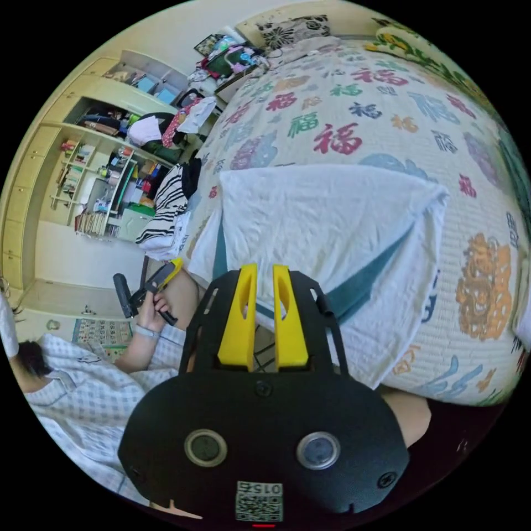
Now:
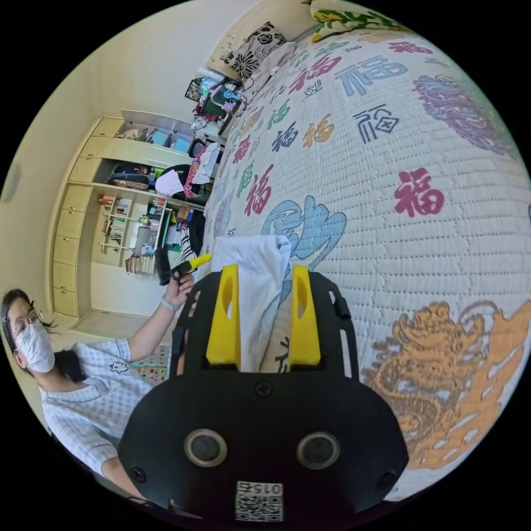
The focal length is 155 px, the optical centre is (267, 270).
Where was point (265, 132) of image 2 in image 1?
[330, 96]
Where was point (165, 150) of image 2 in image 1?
[147, 97]
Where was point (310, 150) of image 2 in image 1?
[401, 132]
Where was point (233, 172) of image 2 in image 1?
[269, 117]
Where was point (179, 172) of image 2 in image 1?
[160, 120]
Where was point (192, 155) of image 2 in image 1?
[179, 105]
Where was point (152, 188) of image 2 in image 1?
[122, 135]
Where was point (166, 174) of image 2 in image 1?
[143, 120]
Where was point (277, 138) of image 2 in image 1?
[356, 107]
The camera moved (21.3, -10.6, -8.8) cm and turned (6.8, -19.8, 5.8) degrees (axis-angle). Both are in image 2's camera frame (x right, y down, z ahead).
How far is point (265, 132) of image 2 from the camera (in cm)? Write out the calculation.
Match in image 1: (330, 96)
Lens distortion: too large to triangulate
Estimated depth ≈ 31.8 cm
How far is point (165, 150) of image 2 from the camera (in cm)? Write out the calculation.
Match in image 1: (147, 97)
Lens distortion: too large to triangulate
Estimated depth ≈ 155.5 cm
